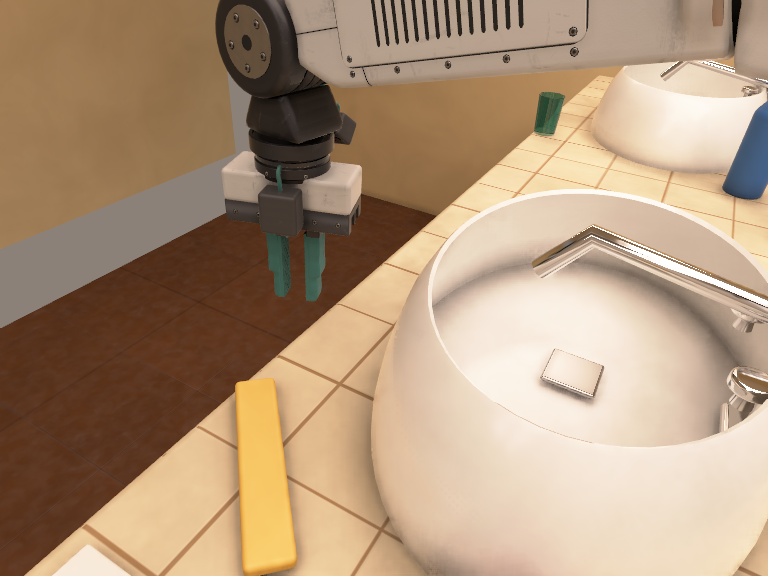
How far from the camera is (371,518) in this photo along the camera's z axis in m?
0.444

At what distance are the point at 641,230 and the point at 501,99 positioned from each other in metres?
1.947

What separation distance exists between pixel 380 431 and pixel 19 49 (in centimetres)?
258.5

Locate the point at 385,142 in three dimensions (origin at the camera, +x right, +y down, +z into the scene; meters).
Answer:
(0.008, -0.777, 2.880)

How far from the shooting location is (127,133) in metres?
2.801

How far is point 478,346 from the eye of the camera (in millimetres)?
610

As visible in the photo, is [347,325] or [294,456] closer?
[294,456]

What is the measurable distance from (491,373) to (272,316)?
5.399ft

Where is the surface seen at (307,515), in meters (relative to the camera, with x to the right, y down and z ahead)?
(-0.063, 0.187, 0.443)

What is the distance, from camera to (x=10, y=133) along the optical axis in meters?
2.312

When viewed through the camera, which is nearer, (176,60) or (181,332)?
(181,332)

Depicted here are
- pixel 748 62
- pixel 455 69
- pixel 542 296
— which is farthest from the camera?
pixel 542 296

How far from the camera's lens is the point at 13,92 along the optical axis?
89.42 inches

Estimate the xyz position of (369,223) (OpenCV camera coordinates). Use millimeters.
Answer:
(-76, -337, 2820)

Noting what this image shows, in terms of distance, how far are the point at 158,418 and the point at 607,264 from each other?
4.686 ft

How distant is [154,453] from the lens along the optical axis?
1562mm

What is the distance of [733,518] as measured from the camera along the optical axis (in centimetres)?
36.2

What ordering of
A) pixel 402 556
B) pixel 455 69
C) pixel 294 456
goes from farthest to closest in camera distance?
pixel 294 456, pixel 402 556, pixel 455 69

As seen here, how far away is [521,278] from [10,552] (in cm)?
139.2

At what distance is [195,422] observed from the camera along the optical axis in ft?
5.460

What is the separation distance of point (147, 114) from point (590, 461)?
3068 mm

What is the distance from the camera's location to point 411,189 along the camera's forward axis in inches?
115.66
